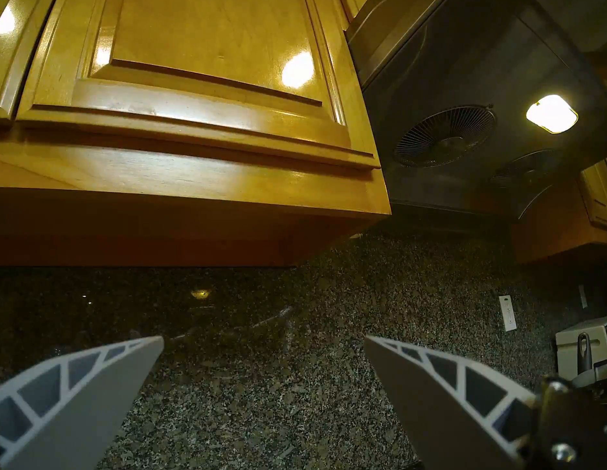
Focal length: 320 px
range to the range hood near (475, 91) = 21 inches
point (252, 92)-point (144, 275) closer to camera = Point (252, 92)
camera depth of point (361, 35) = 19 inches
depth at point (334, 234) = 20 inches
point (16, 246) range from camera = 15 inches
